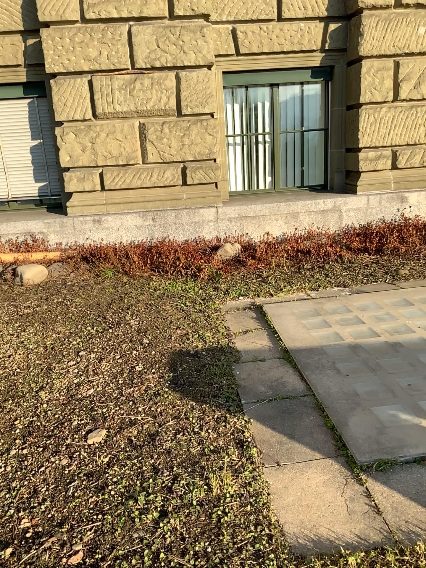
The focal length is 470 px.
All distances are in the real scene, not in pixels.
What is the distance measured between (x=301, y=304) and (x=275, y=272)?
0.94 metres

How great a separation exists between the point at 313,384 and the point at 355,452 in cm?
62

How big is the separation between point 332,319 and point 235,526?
6.74ft

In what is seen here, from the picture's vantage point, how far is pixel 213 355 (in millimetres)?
3158

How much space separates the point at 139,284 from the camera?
15.4ft

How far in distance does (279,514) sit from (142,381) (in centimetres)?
124

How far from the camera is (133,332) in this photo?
139 inches

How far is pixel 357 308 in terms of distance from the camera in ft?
12.2

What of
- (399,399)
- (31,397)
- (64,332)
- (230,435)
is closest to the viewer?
(230,435)

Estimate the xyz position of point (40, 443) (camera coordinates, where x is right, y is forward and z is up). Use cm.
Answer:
(-82, 225, -79)

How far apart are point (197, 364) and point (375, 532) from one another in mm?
1543

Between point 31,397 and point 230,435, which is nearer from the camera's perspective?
point 230,435

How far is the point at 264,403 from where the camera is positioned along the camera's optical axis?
254 cm

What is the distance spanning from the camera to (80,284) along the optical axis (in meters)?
4.75

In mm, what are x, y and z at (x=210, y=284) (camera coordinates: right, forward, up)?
(-12, 4613, -61)

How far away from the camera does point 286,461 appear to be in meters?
2.09

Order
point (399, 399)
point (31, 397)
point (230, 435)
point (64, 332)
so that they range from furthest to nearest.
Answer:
point (64, 332), point (31, 397), point (399, 399), point (230, 435)

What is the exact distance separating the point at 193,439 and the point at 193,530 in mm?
549

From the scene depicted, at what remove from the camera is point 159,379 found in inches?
112

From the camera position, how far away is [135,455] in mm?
2137

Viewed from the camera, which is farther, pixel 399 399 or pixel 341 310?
pixel 341 310

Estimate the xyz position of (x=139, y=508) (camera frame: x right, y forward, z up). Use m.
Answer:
(-0.28, 1.81, -0.89)

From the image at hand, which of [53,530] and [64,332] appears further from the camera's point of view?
[64,332]
